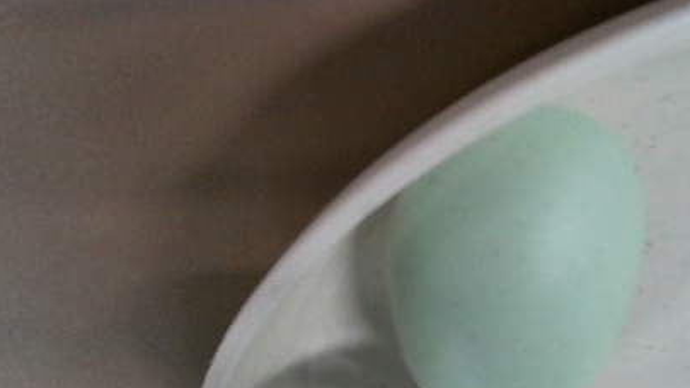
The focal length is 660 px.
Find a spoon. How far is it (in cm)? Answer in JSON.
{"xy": [515, 245], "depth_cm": 10.7}
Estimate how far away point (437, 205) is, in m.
0.104
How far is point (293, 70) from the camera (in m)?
0.094
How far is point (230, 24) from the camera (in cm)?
8.9
